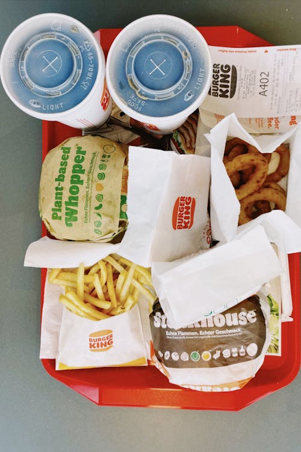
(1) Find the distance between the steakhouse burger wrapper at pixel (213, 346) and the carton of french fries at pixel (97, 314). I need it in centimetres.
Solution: 12.0 centimetres
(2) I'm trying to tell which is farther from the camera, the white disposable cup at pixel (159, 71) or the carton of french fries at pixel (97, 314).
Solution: The carton of french fries
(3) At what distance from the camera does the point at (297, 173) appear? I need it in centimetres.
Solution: 58.4 centimetres
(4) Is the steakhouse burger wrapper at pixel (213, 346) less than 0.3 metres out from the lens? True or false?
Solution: False
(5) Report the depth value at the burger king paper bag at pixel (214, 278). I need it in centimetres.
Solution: 56.9 centimetres
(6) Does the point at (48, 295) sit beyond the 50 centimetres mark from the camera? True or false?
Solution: True
